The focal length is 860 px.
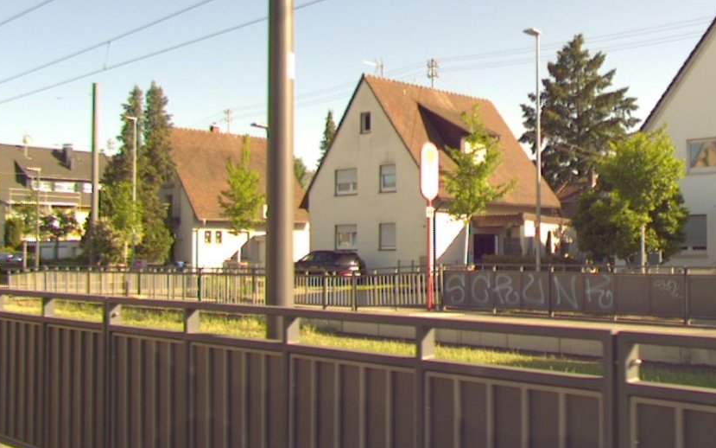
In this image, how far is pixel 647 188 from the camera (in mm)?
21274

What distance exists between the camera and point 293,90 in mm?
3567

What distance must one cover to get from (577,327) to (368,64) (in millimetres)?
32193

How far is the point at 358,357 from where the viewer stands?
39.0ft

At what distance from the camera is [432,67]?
4567 centimetres

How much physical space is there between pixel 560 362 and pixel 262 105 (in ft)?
25.8

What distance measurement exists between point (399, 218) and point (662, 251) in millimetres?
16197

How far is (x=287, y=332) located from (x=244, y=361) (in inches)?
189

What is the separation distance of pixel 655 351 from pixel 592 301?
405 cm

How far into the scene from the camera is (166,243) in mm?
52765

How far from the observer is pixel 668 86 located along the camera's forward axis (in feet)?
96.7

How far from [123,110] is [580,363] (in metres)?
47.0

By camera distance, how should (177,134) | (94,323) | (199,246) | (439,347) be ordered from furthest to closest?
(177,134) > (199,246) > (94,323) > (439,347)

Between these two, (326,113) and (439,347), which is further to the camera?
(326,113)

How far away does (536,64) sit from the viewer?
27.9 metres

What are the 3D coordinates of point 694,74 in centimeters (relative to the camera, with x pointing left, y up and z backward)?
(-1176, 508, -2889)

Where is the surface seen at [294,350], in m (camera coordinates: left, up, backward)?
(0.89, -1.81, -12.88)

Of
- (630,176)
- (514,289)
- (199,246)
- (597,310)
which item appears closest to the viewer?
(597,310)

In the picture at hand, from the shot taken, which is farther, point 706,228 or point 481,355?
point 706,228

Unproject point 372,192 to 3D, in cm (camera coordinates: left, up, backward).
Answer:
(-78, 148, -4142)

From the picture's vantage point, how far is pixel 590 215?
4396cm

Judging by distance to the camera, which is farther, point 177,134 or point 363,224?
point 177,134

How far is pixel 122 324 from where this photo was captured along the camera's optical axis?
18.4 metres
